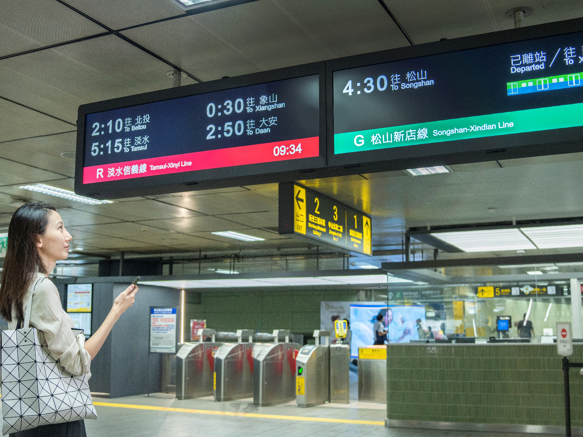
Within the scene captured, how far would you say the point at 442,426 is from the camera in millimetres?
8305

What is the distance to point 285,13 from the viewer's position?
11.2ft

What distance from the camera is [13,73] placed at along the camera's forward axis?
4.29m

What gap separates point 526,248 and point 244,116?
9.33 meters

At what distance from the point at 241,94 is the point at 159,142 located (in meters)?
0.58

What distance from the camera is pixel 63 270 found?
1674 centimetres

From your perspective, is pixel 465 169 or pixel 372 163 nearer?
pixel 372 163

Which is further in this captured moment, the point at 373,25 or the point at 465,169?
the point at 465,169

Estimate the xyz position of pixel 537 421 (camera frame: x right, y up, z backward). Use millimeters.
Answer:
(3036, -2500, -7804)

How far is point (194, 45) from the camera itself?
12.6 feet

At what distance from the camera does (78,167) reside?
13.3ft

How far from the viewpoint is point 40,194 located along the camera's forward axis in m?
7.85

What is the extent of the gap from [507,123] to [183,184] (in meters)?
1.82

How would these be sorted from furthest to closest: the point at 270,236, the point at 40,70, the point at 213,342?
the point at 213,342 → the point at 270,236 → the point at 40,70

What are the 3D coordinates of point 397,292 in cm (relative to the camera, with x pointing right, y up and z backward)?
(147, -102, -881)

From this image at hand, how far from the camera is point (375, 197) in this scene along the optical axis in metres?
7.47

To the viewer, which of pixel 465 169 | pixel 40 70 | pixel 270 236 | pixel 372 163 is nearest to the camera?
pixel 372 163

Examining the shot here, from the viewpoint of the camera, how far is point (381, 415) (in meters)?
9.83

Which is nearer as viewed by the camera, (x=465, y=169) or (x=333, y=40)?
(x=333, y=40)

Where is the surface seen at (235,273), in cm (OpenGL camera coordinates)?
(-106, -106, -1245)

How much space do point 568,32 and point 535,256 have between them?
5.53 meters

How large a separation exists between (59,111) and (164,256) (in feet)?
31.8

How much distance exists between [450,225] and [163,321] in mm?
6287
